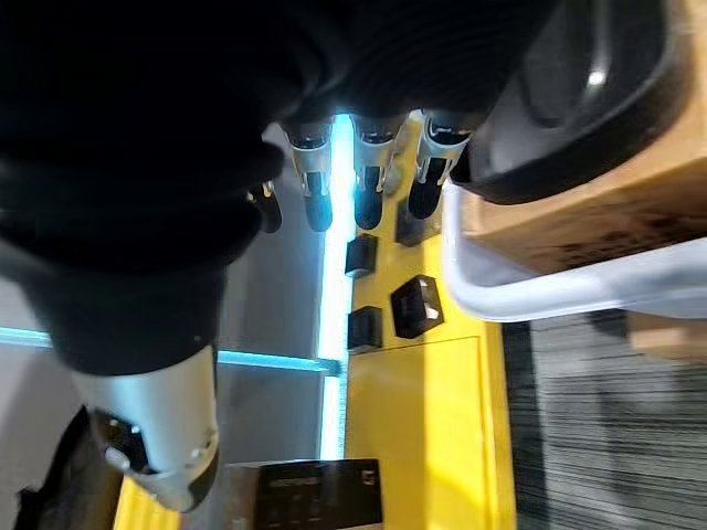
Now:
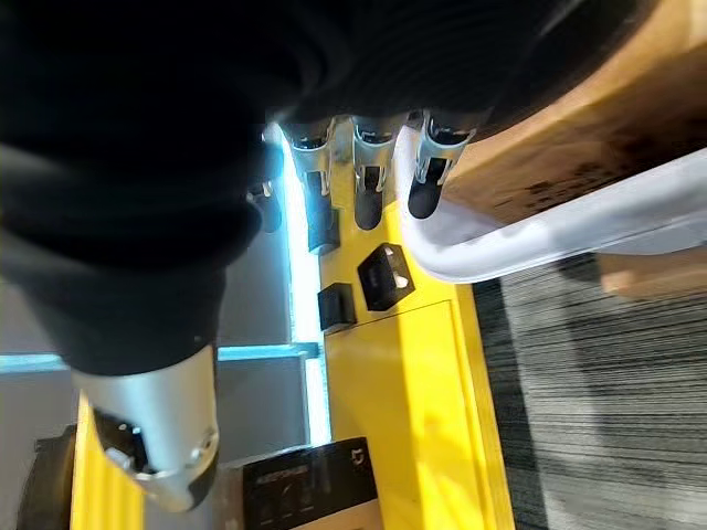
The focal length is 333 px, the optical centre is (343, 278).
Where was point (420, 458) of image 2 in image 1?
[431, 489]
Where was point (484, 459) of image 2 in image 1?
[496, 500]
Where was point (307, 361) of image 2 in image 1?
[327, 378]
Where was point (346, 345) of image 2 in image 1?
[370, 367]
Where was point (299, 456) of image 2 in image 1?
[312, 467]
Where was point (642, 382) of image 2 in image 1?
[664, 444]
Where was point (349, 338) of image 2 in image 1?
[374, 361]
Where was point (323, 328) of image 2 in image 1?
[348, 348]
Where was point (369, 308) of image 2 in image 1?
[397, 334]
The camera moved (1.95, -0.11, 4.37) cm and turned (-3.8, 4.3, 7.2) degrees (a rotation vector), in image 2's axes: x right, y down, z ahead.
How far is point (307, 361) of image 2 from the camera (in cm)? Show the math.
In image 1: (327, 378)
Lens distortion: small
Without the rotation = (327, 378) rotated by (3.8, -4.3, -7.2) degrees = (314, 358)
Parallax in x = 314 - 307 = 7 px, too small to triangulate
Depth by eye ≈ 116.8 cm
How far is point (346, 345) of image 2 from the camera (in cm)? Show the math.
In image 1: (370, 367)
Lens distortion: small
Without the rotation = (370, 367) rotated by (3.8, -4.3, -7.2) degrees = (354, 341)
Parallax in x = 354 - 346 = 8 px, too small to triangulate
Depth by eye ≈ 82.9 cm
